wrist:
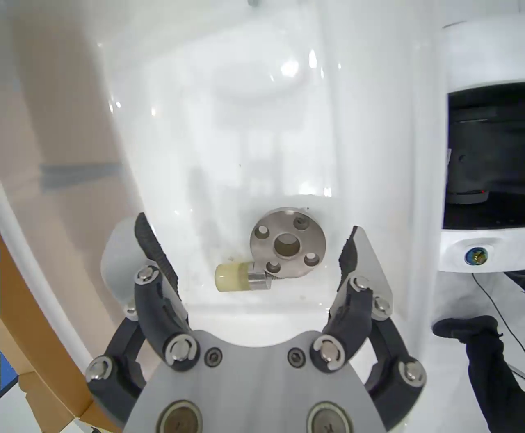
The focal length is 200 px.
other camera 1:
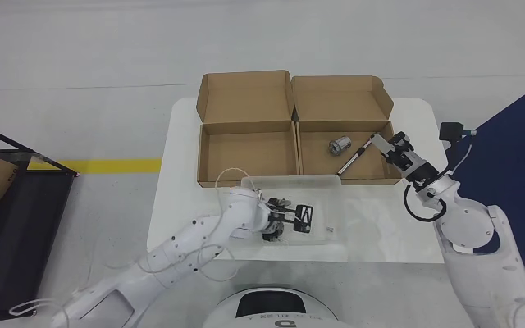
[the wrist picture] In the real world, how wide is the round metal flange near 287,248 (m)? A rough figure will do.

The real-world width of the round metal flange near 287,248 is close to 0.06 metres.

